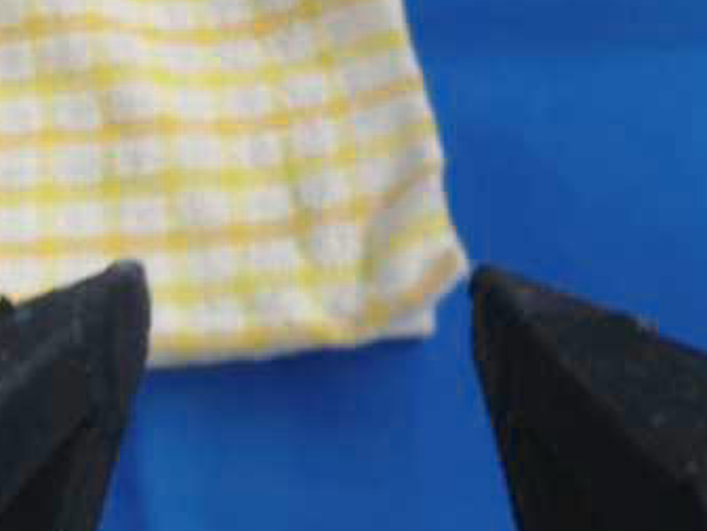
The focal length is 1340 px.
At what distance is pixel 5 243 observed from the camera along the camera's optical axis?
0.289 m

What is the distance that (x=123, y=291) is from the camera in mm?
148

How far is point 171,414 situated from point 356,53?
94 millimetres

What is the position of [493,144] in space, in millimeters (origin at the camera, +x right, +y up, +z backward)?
(34, 29, -323)

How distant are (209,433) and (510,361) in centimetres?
15.6

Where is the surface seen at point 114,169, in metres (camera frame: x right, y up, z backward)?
(-0.053, 0.021, -0.298)

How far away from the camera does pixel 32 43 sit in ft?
0.999

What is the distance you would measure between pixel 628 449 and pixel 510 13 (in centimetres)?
24.6

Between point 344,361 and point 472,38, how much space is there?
9.0 centimetres

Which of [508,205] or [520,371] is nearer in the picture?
[520,371]

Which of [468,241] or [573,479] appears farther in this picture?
[468,241]

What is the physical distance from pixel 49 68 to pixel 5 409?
0.675ft

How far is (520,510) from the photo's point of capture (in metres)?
0.143

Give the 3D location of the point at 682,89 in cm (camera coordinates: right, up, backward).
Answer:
(8.1, 4.4, -33.4)

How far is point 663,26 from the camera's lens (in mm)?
340

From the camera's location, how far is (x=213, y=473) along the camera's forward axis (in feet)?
0.943

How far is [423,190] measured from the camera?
29.5 cm

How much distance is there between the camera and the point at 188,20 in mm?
318

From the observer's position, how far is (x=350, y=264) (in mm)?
292

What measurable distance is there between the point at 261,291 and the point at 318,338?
1.6 centimetres

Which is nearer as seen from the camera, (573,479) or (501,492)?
(573,479)
